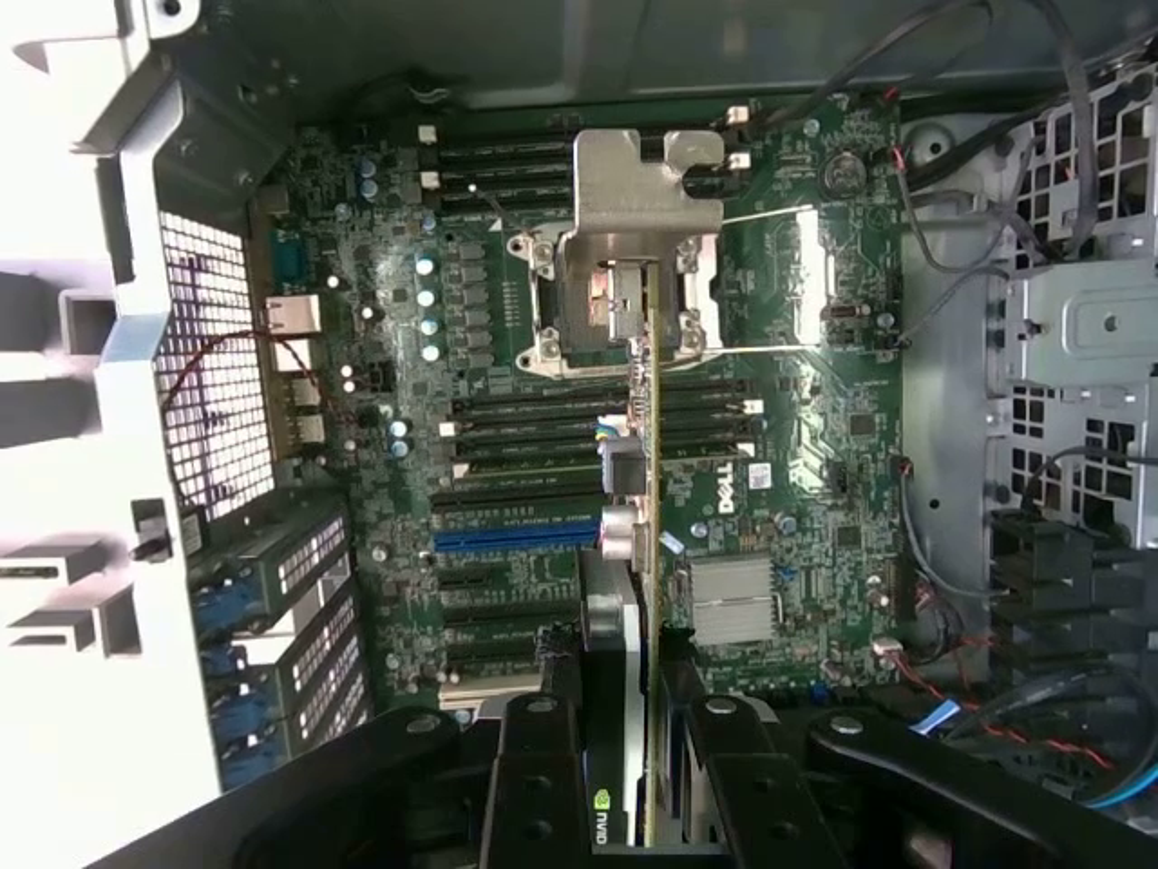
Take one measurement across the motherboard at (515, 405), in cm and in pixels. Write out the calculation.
Actual span ≈ 30.4 cm
Endpoints: (290, 415), (900, 389)
Apparent span = √((900 − 290)² + (415 − 389)²) = 611 px
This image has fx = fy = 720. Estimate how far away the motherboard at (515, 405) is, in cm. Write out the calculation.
Depth = focal length × actual span / apparent span = 720 × 30.4 / 611 = 35.8 cm
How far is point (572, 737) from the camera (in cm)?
9.7
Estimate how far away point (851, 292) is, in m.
0.353
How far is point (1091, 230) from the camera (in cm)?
27.9
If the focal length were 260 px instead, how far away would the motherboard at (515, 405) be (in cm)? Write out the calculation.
Depth = focal length × actual span / apparent span = 260 × 30.4 / 611 = 12.9 cm
